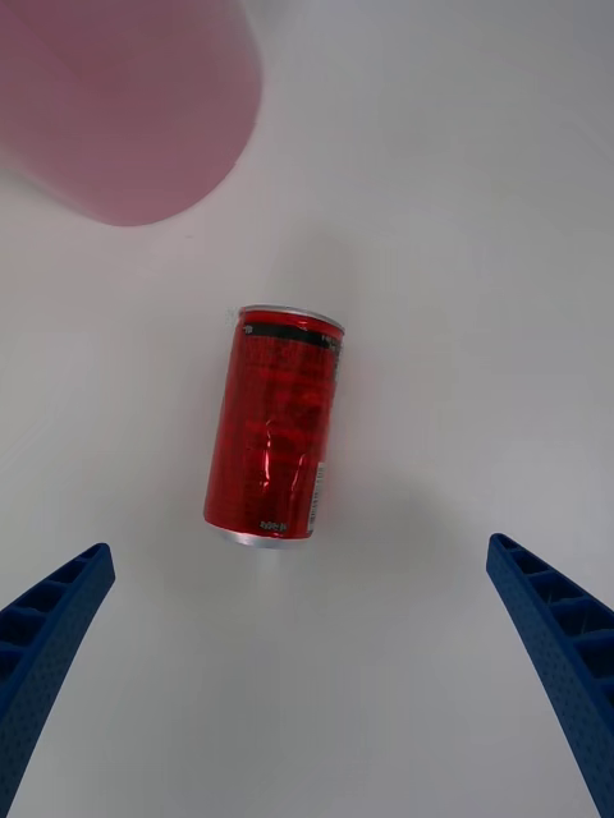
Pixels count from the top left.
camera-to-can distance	21.9 cm
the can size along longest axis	10.4 cm
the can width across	5.1 cm
